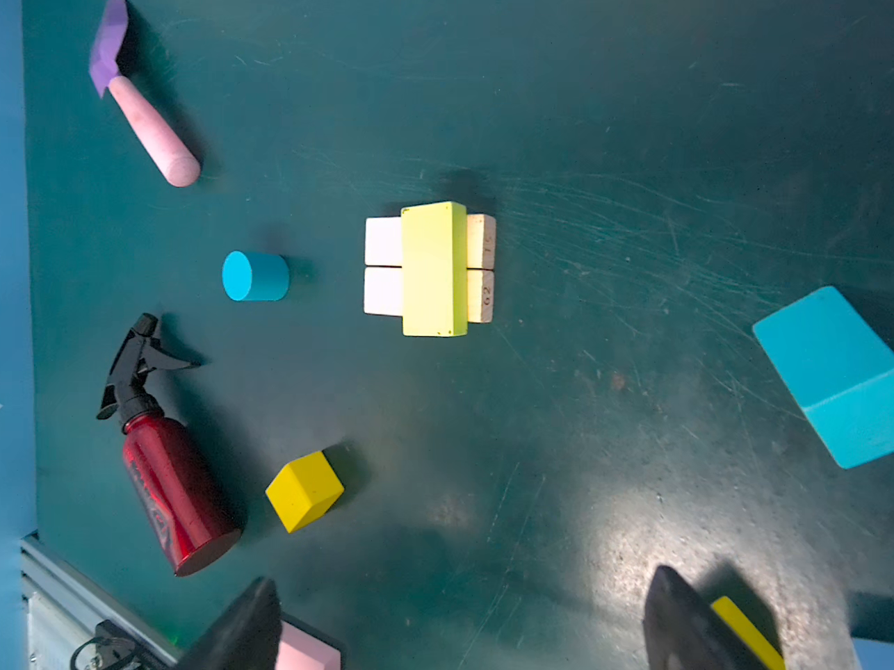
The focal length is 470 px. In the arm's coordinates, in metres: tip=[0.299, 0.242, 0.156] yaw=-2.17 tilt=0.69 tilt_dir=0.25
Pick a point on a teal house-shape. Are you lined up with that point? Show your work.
Teal house-shape: pixel (844, 374)
Spot straight below the gripper: (608, 437)
Offset right in the picture ≈ 0.080 m
Offset up in the picture ≈ 0.035 m
Picture right, in the arm's axes = (cos(yaw), sin(yaw)) = (cos(-2.17), sin(-2.17)) = (-0.564, -0.826)
Picture up, in the arm's axes = (-sin(yaw), cos(yaw)) = (0.826, -0.564)
Move = offset right * picture right + offset up * picture up = 0.080 * (-0.564, -0.826) + 0.035 * (0.826, -0.564) = (-0.016, -0.086) m
New position = tip + move = (0.299, 0.242) + (-0.016, -0.086) = (0.283, 0.156) m
Distance to move = sqrt((-0.016)^2 + (-0.086)^2) = 0.087 m
Lined up (within 0.02 m)? 0.087 >= 0.02, so no
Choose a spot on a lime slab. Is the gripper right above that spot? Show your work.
Lime slab: pixel (434, 269)
Spot straight below the gripper: (608, 437)
Offset right in the picture ≈ -0.076 m
Offset up in the picture ≈ 0.074 m
Picture right, in the arm's axes = (cos(yaw), sin(yaw)) = (cos(-2.17), sin(-2.17)) = (-0.564, -0.826)
Picture up, in the arm's axes = (-sin(yaw), cos(yaw)) = (0.826, -0.564)
Move = offset right * picture right + offset up * picture up = -0.076 * (-0.564, -0.826) + 0.074 * (0.826, -0.564) = (0.104, 0.021) m
New position = tip + move = (0.299, 0.242) + (0.104, 0.021) = (0.403, 0.263) m
Distance to move = sqrt(0.104^2 + 0.021^2) = 0.106 m
Lined up (within 0.02 m)? 0.106 >= 0.02, so no
